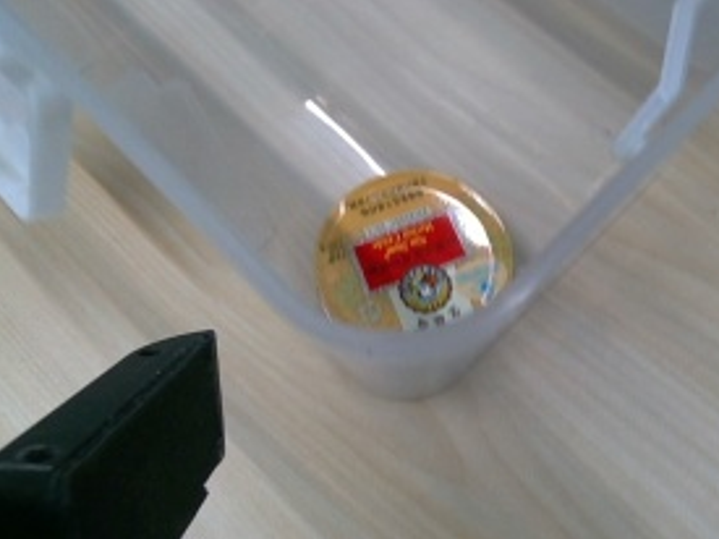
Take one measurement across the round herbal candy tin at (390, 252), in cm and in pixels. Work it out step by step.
Actual size: about 6.8 cm
Opposite edges: (318, 262), (507, 238)
Size in pixels = sqrt((507 - 318)^2 + (262 - 238)^2) = 191 px
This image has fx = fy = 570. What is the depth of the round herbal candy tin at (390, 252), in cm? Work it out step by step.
Depth = focal length * actual size / size in pixels = 570 * 6.8 / 191 = 20.3 cm
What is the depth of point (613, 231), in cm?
23.4
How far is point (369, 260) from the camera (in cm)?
20.1
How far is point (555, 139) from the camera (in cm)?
24.6
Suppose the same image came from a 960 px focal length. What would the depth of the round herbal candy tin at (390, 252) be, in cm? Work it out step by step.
Depth = focal length * actual size / size in pixels = 960 * 6.8 / 191 = 34.2 cm
